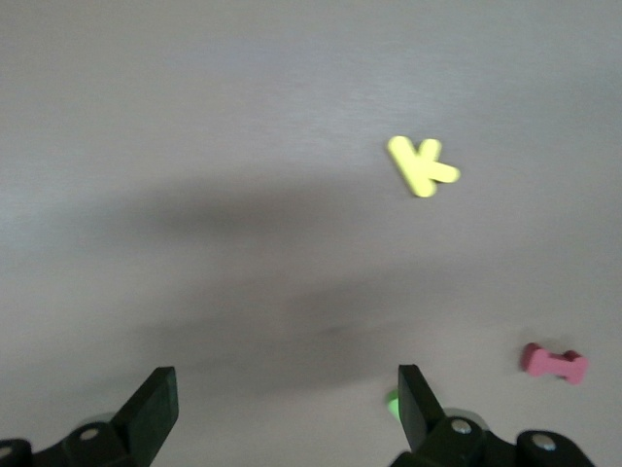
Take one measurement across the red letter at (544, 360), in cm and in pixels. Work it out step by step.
Real size ≈ 3.5 cm
Opposite edges: (521, 356), (586, 369)
Size in the image = sqrt((586 - 521)^2 + (369 - 356)^2) = 66 px
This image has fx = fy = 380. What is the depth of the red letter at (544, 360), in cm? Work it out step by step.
Distance from the camera = focal length * real size / size in the image = 380 * 3.5 / 66 = 20.2 cm
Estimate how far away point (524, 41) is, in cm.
18.1
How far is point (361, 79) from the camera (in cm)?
18.2
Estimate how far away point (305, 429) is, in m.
0.217
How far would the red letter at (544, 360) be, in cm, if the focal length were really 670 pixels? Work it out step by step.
Distance from the camera = focal length * real size / size in the image = 670 * 3.5 / 66 = 35.5 cm
